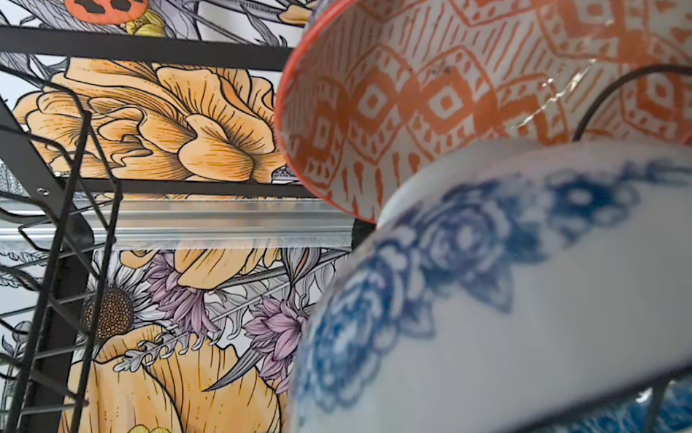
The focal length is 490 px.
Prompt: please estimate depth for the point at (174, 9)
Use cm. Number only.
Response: 29.5

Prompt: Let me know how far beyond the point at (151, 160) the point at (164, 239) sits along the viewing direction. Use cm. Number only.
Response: 9.5

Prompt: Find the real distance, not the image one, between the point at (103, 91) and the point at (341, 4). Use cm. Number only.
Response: 32.9

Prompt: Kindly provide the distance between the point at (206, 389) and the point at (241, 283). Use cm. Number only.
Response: 10.9

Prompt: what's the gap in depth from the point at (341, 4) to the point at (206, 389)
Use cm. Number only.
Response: 43.4

